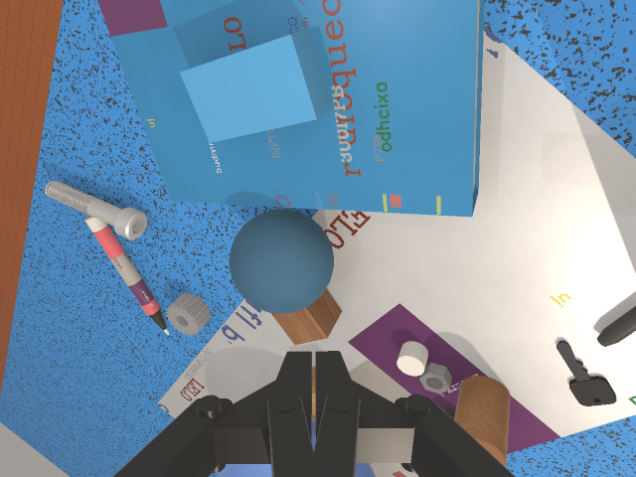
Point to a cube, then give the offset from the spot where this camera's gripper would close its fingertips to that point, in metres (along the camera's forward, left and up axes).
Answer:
[311,320], offset (0.193, 0.003, -0.025)

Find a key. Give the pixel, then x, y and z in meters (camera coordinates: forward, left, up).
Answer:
(584,383), at (0.272, -0.168, -0.091)

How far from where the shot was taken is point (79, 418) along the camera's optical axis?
2.292ft

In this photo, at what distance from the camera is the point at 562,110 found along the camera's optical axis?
0.201 meters

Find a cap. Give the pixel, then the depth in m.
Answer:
(412, 358), 0.304 m

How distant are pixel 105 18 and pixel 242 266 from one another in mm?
157

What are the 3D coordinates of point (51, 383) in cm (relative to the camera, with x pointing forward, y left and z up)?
(66.2, 40.9, -22.1)

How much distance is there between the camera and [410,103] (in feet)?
0.647

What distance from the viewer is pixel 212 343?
1.391 ft

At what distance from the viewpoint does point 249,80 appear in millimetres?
201

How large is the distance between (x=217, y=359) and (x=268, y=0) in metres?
0.341

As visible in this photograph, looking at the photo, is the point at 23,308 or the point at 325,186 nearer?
the point at 325,186

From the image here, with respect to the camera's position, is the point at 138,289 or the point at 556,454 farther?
the point at 138,289

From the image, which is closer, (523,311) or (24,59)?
(523,311)

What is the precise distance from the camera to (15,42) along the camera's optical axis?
139.4 cm

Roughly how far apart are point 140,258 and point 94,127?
0.405 feet

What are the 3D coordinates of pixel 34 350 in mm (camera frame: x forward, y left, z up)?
(619, 406, -160)

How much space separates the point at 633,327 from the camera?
233 mm

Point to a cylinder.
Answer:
[485,413]

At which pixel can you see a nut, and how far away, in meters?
[433, 382], 0.324 meters

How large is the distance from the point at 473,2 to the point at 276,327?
28.0cm

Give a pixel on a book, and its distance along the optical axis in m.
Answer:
[372,84], 0.200 m

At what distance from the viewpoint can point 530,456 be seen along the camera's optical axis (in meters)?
0.332
